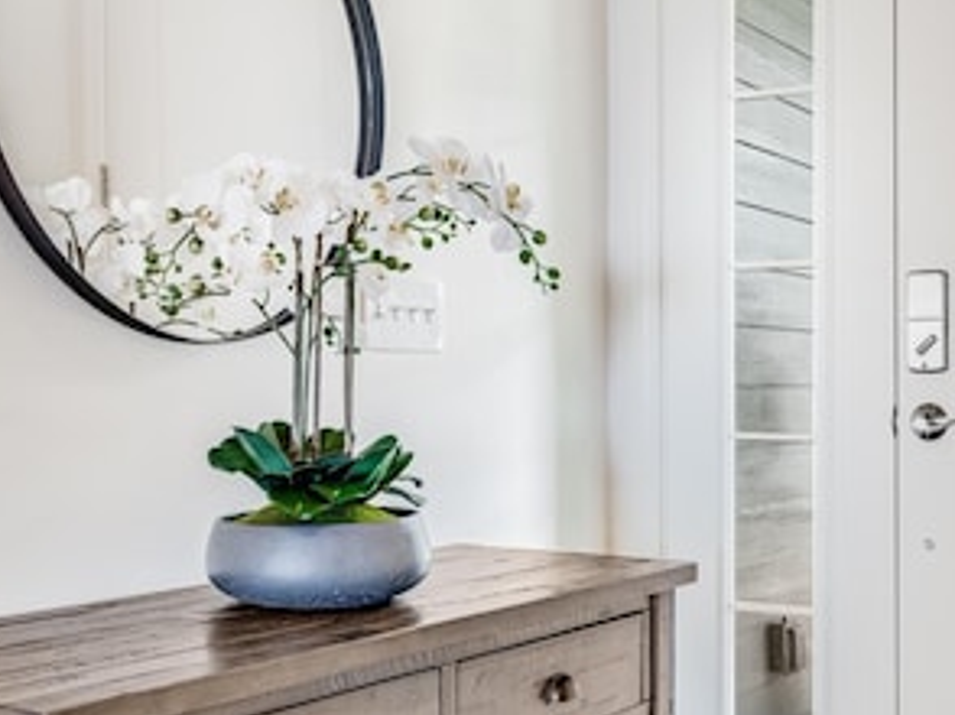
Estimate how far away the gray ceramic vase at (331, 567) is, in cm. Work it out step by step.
Opposite edges: (204, 565), (429, 558)
Physical span ≈ 25.2 cm
Apparent span = sqrt((429 - 204)^2 + (565 - 558)^2) = 225 px
Focal length ≈ 1410 px
Depth = focal length * physical span / apparent span = 1410 * 25.2 / 225 = 157.9 cm
